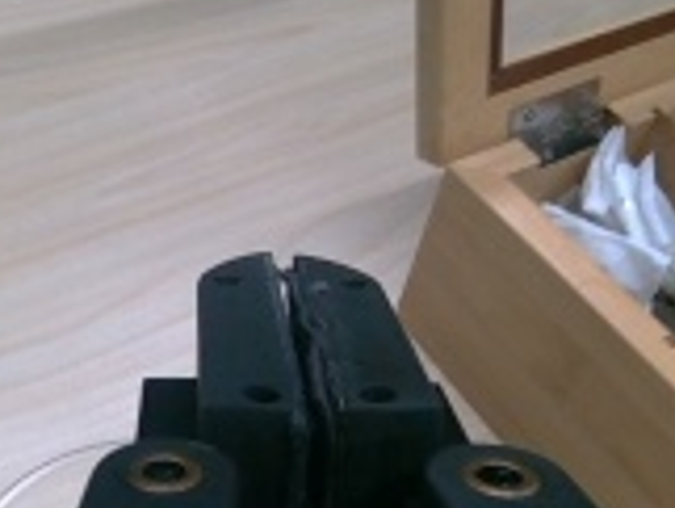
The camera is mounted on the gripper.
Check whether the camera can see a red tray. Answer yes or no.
No.
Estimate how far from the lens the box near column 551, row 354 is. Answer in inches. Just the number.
10.8
